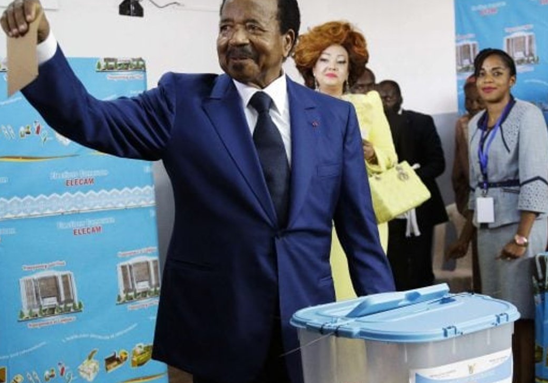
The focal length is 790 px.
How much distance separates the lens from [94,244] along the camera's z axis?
3.42 metres

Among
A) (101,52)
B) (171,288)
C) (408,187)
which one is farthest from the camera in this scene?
(101,52)

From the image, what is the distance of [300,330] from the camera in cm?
141

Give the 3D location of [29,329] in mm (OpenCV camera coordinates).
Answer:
(-1027, 580, 3279)

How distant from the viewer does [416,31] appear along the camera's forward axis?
19.8 ft

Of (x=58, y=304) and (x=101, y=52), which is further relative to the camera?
(x=101, y=52)

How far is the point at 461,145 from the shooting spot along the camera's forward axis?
5.17 m

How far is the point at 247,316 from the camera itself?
5.31ft

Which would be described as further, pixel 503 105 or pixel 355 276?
pixel 503 105

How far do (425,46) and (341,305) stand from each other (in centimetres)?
492

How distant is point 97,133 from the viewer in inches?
60.3

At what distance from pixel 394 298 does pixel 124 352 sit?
2332 millimetres

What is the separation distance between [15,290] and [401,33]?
3854 millimetres

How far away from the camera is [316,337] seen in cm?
136

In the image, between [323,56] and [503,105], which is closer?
[323,56]

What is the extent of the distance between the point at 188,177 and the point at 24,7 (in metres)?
0.52

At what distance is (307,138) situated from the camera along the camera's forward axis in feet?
5.59

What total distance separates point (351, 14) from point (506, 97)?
2.67 meters

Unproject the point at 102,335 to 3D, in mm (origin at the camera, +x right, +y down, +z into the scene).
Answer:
(-757, 632, 3449)

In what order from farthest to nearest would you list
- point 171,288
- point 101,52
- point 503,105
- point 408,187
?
1. point 101,52
2. point 503,105
3. point 408,187
4. point 171,288

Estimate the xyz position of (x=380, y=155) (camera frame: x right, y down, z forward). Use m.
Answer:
(0.40, -0.14, 3.00)

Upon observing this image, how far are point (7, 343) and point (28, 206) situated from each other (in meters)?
0.57

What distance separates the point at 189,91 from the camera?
1.70 meters
